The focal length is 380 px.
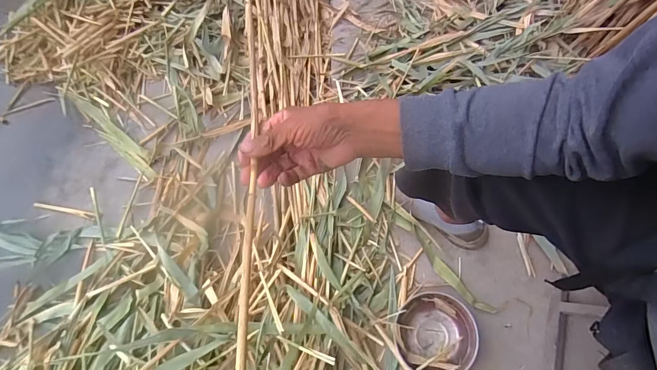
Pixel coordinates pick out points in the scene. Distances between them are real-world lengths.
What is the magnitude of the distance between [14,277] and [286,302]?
69.7 centimetres

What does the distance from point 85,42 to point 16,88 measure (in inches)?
10.55

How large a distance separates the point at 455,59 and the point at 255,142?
73.8cm

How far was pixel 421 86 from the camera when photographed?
3.182ft

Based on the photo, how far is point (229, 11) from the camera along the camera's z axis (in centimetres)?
121.6

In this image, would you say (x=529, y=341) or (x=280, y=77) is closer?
(x=529, y=341)

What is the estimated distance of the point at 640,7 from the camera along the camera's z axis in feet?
2.698

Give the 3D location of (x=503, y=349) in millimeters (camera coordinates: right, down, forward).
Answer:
(369, 345, 768)

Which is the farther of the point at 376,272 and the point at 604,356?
the point at 376,272

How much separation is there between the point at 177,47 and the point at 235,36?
0.578ft

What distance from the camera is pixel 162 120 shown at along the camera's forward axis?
3.709 feet

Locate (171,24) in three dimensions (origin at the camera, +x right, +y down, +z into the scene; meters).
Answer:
(-0.484, -0.498, 1.212)

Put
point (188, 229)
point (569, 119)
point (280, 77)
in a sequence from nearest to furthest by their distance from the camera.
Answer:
point (569, 119), point (188, 229), point (280, 77)

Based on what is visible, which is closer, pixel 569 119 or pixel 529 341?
pixel 569 119

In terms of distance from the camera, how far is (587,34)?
938 millimetres

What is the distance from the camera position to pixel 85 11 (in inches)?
47.69

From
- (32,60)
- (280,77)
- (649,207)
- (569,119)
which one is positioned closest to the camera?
(569,119)

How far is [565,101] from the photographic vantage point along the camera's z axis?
0.345 metres

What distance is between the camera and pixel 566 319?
75.6 cm

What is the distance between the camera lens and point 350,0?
118.7 centimetres

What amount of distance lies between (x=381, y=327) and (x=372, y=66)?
2.223 feet

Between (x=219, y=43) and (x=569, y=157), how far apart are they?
105.8 cm

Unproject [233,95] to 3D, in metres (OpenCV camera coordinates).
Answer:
(-0.277, -0.264, 1.137)
